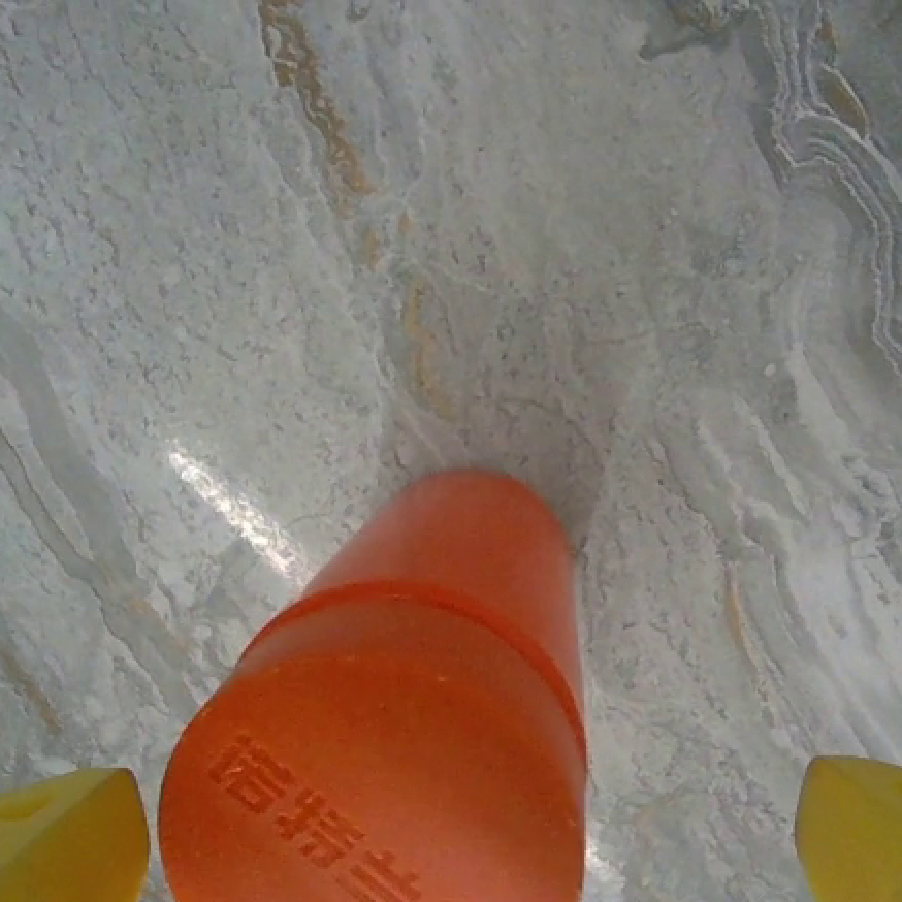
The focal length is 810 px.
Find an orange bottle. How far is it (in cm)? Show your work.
Pixel: (370, 816)
Edge pixels: (184, 730), (583, 730)
Apparent size = 583 - 184 = 399 px
Real size ≈ 5.0 cm
Depth = focal length * real size / apparent size = 810 * 5.0 / 399 = 10.2 cm
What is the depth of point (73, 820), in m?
0.079
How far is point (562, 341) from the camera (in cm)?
18.5
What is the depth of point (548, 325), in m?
0.184
